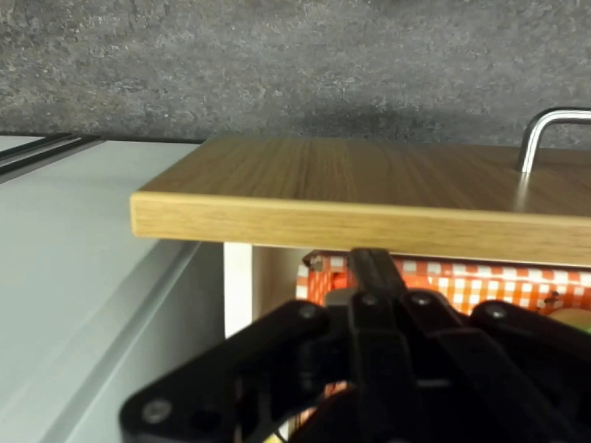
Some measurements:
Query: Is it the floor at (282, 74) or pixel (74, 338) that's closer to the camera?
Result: Pixel (74, 338)
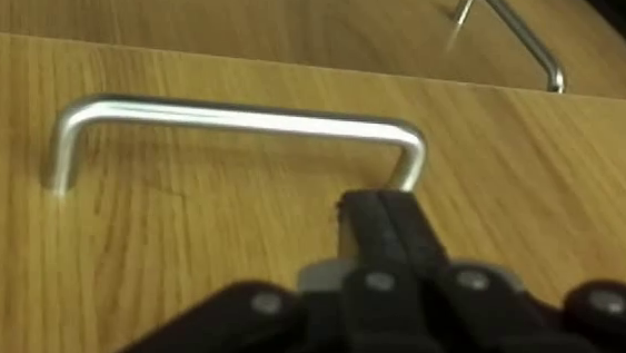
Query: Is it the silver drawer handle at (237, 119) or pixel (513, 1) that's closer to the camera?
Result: The silver drawer handle at (237, 119)
